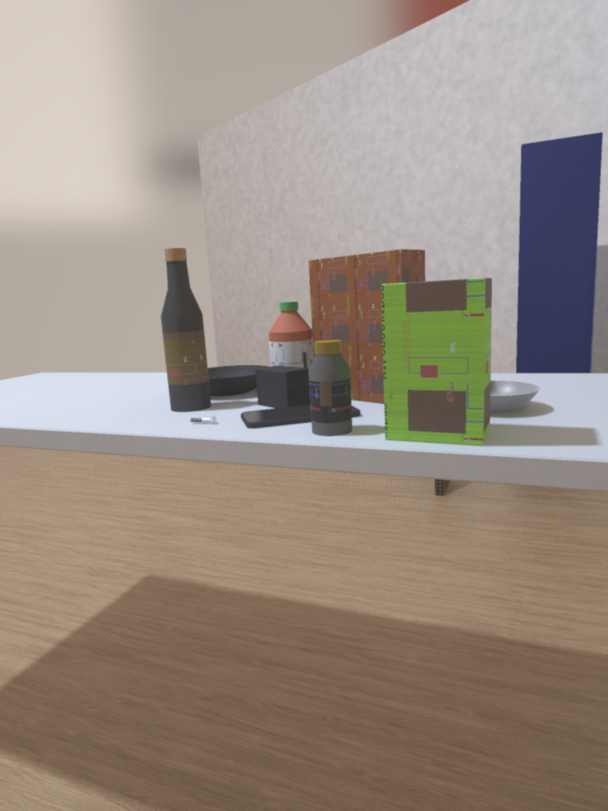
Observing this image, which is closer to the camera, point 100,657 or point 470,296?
point 470,296

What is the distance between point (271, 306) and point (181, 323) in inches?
171.52

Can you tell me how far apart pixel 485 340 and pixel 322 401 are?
0.598 ft

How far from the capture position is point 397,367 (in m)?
0.552

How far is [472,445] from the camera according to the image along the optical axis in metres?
0.537

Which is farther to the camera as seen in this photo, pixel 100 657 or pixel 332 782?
pixel 100 657

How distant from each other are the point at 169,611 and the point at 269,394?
1.024 m

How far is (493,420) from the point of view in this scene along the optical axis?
63.2 centimetres

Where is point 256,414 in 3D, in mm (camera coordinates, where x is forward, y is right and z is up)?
(698, -61, -12)

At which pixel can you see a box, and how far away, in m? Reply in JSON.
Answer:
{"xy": [283, 386], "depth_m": 0.749}

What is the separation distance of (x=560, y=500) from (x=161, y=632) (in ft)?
5.248

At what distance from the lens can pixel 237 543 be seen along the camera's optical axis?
1.934 m

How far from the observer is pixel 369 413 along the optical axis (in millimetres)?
707

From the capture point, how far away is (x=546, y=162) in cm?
216.4

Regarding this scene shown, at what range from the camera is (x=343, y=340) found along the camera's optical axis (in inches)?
30.99

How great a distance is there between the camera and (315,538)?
194.2 centimetres

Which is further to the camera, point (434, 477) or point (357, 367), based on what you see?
point (357, 367)

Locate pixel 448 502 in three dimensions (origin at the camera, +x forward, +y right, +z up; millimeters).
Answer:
(2195, 590, -396)
